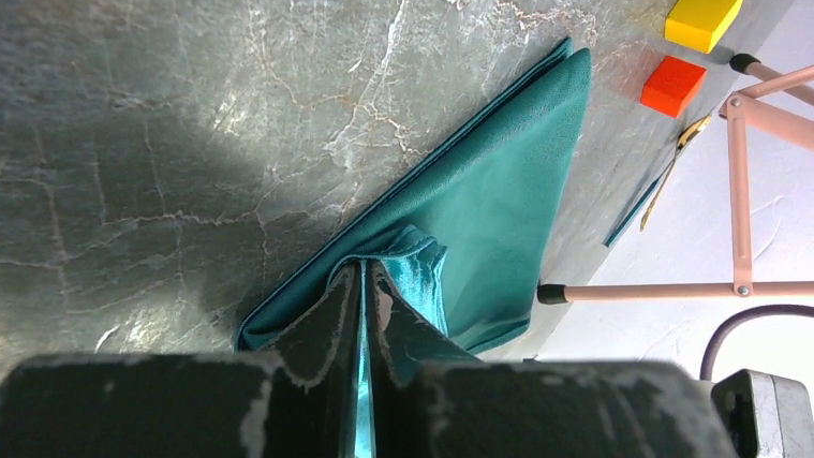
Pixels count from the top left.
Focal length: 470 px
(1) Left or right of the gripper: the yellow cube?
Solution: right
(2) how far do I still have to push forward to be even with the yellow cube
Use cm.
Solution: 15.3 cm
